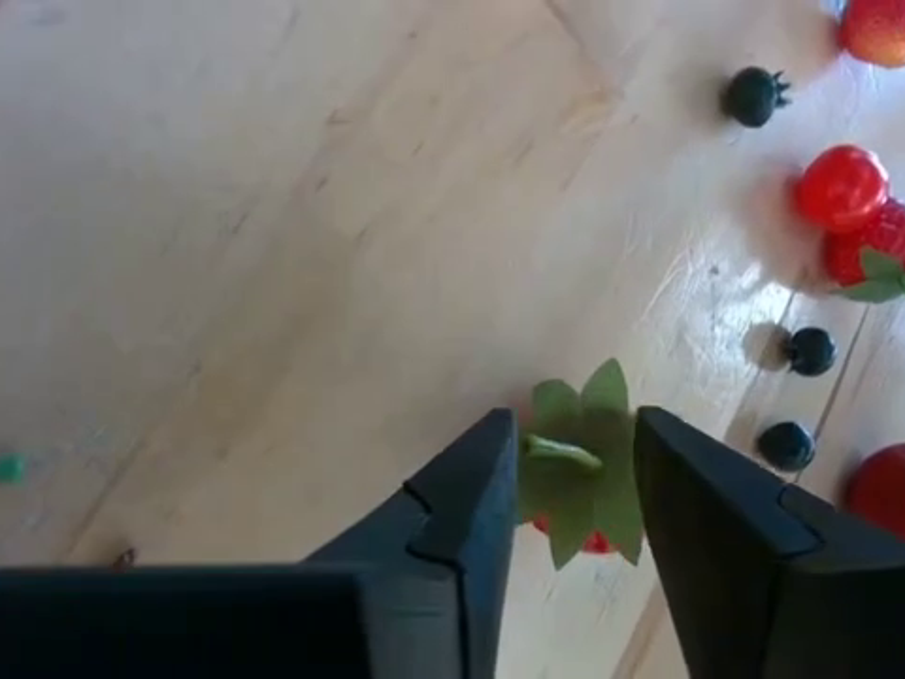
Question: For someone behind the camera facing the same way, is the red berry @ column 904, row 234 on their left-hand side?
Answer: no

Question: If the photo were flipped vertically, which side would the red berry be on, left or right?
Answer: right

